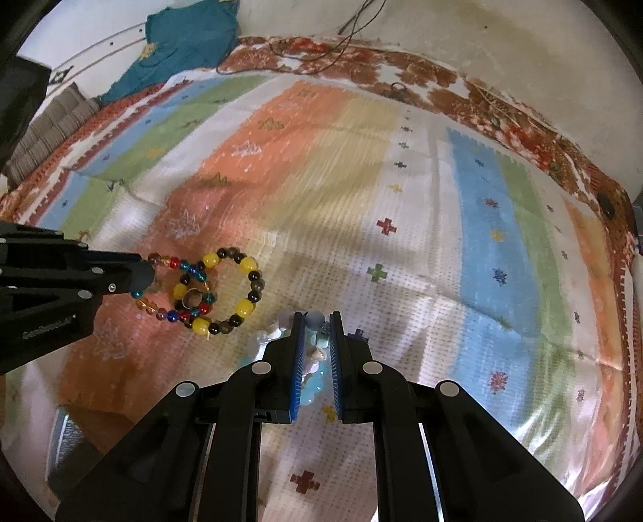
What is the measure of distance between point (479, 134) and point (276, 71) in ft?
1.61

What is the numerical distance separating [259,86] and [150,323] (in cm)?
46.0

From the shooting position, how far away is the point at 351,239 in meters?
0.22

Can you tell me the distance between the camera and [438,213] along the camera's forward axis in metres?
0.25

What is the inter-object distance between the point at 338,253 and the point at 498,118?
621 millimetres

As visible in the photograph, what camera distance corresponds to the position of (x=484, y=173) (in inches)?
12.53

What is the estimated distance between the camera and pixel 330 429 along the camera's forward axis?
0.458 ft

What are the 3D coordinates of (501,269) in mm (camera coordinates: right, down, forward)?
(200, 8, 221)

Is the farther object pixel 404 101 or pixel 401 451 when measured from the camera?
pixel 404 101

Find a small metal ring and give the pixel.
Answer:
(192, 299)

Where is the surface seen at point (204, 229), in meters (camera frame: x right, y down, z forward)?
(-0.111, -0.032, 0.216)

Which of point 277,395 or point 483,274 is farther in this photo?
point 483,274

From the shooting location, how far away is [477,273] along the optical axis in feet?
0.70

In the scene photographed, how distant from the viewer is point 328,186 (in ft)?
0.83

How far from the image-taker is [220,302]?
0.600 feet

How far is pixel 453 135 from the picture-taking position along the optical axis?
1.218 ft

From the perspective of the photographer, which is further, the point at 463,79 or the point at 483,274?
the point at 463,79

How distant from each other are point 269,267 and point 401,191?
166 mm
